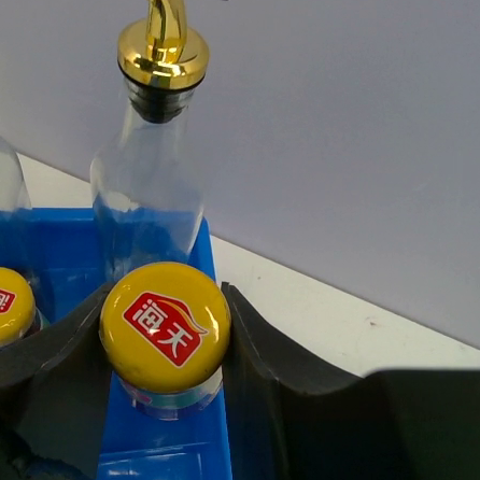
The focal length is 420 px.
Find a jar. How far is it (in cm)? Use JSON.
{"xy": [167, 312], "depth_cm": 10.6}
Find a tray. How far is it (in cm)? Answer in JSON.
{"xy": [159, 460], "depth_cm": 32.2}
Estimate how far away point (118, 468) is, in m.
0.314
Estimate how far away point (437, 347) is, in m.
0.421
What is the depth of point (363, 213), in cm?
35.0
